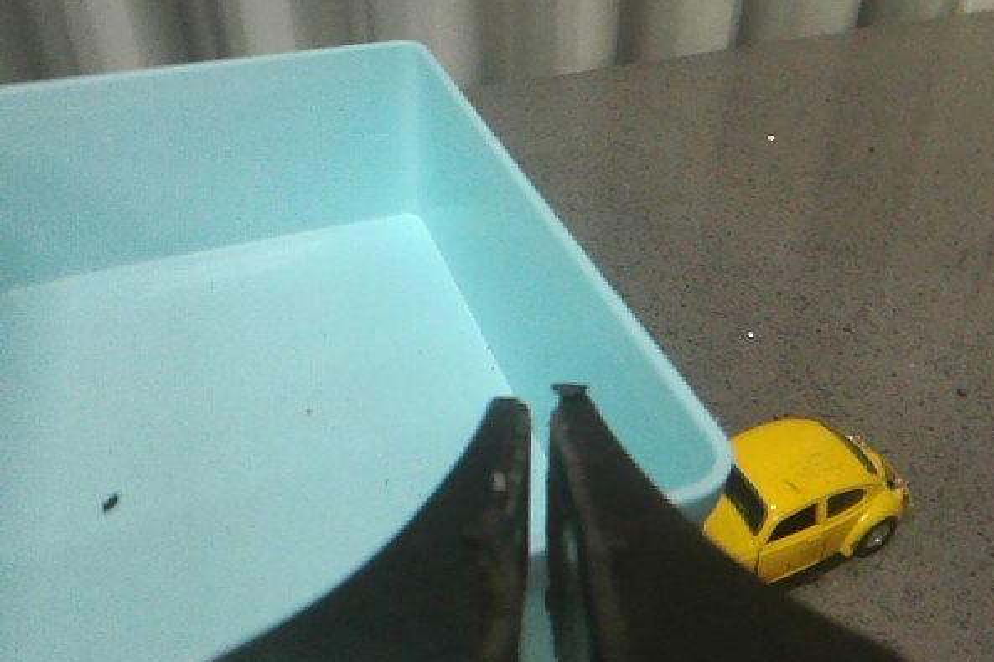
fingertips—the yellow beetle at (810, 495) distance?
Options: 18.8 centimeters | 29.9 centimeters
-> 18.8 centimeters
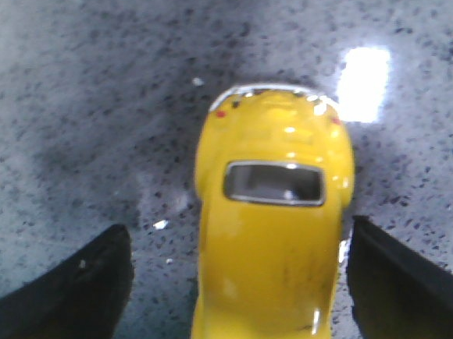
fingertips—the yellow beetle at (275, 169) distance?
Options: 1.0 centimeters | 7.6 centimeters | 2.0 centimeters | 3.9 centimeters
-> 3.9 centimeters
